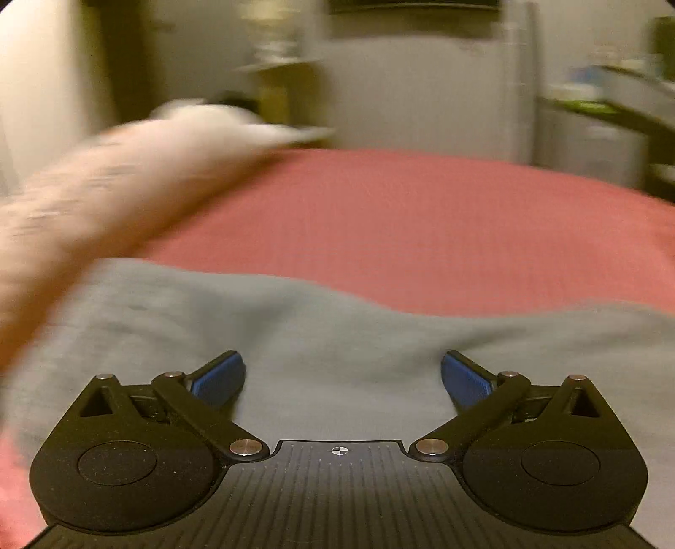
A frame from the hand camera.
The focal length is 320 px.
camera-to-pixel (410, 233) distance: 0.24 metres.
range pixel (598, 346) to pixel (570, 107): 1.28 metres.
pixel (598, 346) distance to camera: 0.12 metres.
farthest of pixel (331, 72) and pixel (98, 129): Pixel (98, 129).
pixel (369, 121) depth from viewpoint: 1.61 metres.
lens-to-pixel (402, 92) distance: 1.45 metres.
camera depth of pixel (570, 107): 0.85 metres.
